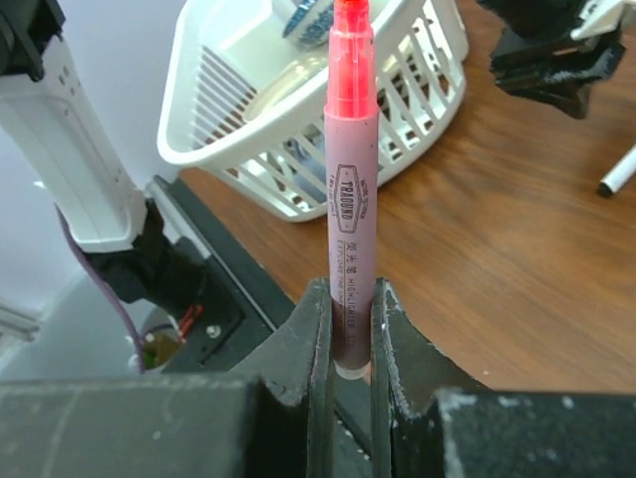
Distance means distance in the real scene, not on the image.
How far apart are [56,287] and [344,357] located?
81.6cm

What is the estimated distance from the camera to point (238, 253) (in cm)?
61.4

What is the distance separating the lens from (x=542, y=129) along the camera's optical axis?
1.423 feet

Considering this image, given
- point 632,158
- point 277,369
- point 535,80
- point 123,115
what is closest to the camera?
point 277,369

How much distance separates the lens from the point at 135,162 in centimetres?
80.1

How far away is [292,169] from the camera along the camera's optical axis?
0.484 metres

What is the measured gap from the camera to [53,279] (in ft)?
2.685

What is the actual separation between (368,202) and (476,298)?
31.5 centimetres

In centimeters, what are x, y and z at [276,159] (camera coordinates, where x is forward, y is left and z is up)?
(47.4, 3.9, 7.5)

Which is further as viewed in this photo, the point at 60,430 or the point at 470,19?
the point at 470,19

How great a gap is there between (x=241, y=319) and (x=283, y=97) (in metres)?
0.280

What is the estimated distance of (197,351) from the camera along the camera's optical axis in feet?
1.810

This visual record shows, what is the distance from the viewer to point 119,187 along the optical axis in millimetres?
456

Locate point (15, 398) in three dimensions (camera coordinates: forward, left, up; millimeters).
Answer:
(36, 21, -11)

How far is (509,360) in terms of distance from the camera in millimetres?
355

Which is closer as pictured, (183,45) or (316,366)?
(316,366)

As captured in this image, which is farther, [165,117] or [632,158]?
[165,117]

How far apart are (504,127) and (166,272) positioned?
0.378 m

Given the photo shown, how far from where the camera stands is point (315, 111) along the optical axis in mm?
403

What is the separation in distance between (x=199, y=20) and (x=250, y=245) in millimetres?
316

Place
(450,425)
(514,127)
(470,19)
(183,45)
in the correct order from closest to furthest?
(450,425) → (514,127) → (470,19) → (183,45)

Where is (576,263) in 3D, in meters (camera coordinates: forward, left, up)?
(0.358, -0.193, -0.019)

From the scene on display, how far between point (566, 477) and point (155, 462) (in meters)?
0.026
